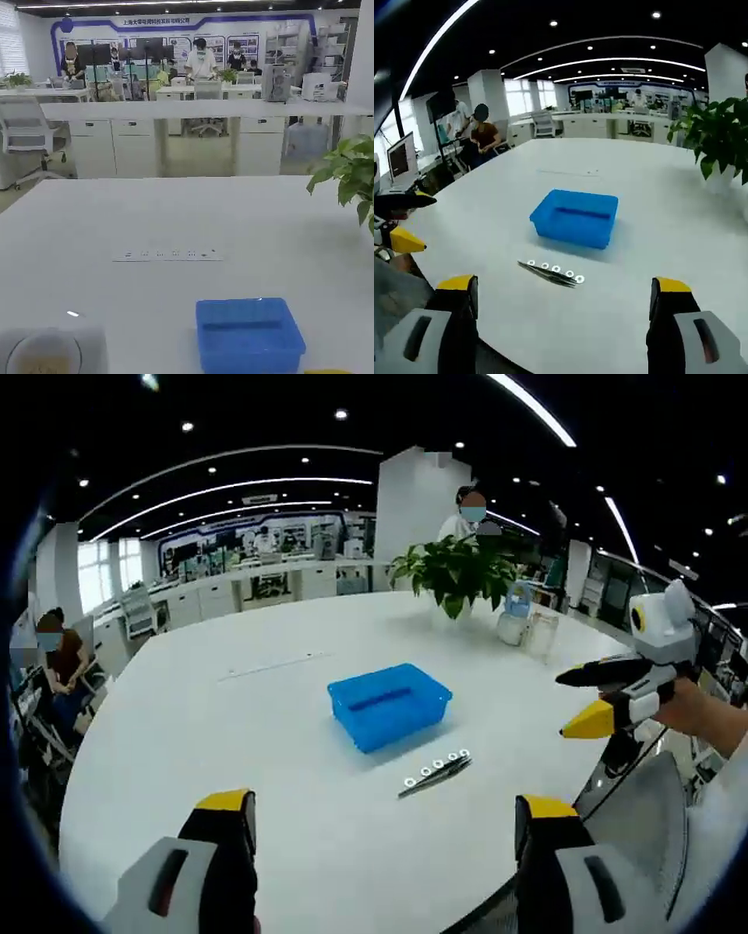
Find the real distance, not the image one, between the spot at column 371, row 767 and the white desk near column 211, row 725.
13.9 inches.
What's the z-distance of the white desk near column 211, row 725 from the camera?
16.5 inches.
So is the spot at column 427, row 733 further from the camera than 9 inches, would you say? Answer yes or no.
Yes.
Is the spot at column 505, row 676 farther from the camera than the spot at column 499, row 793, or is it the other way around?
The spot at column 505, row 676.
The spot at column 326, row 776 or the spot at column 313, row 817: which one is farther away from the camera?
The spot at column 326, row 776.
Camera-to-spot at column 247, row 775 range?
12.7 inches.
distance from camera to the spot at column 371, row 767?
14.4 inches.
